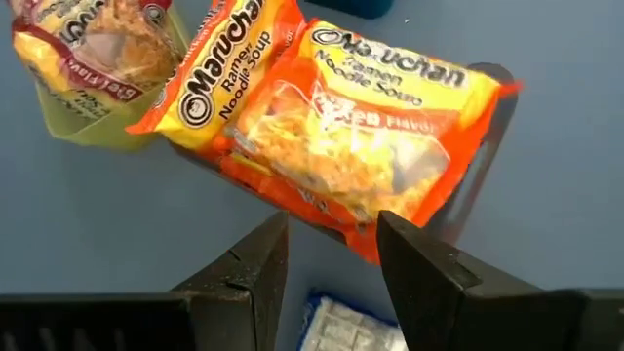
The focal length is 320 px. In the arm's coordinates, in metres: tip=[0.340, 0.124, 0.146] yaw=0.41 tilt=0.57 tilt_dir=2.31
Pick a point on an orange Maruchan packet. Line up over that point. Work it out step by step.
Orange Maruchan packet: pixel (361, 136)
Going straight down, the gripper lands at: (351, 229)
Gap right in the image ≈ 0.006 m
Gap up in the image ≈ 0.043 m
Image right, in the arm's axes = (cos(yaw), sin(yaw)) = (cos(0.41), sin(0.41)) = (0.917, 0.399)
Image up, in the arm's axes = (-sin(yaw), cos(yaw)) = (-0.399, 0.917)
Move = gap right * image right + gap up * image up = 0.006 * (0.917, 0.399) + 0.043 * (-0.399, 0.917) = (-0.012, 0.042) m
Goal = tip + move = (0.340, 0.124) + (-0.012, 0.042) = (0.328, 0.166) m
Distance to move = sqrt((-0.012)^2 + 0.042^2) = 0.044 m
Lined up already (within 0.02 m)? 0.044 >= 0.02, so no
